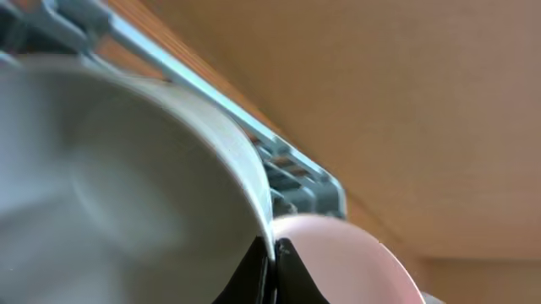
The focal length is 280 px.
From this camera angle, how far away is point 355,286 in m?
0.230

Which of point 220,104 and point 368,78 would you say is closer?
point 220,104

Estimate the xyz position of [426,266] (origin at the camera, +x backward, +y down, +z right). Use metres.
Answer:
(-1.145, 0.479, 0.654)

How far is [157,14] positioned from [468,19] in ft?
1.121

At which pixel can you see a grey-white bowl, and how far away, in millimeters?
(127, 176), 138 millimeters

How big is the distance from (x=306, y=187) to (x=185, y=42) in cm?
24.9

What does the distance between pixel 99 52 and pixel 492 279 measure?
1.347 metres

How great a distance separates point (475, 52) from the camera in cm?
29.8

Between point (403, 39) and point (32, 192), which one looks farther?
point (403, 39)

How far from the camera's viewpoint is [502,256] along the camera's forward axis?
3.115 ft

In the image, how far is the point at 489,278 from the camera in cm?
100.8

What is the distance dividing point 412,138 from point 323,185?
192mm

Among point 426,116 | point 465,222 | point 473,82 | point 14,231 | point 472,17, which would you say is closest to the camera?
point 14,231

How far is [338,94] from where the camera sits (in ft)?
1.280

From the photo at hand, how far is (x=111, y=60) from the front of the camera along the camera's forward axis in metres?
0.184

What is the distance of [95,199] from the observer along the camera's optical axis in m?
0.137

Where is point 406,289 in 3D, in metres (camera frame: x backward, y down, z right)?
(-0.208, 0.105, 0.103)

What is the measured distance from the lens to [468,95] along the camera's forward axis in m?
0.349
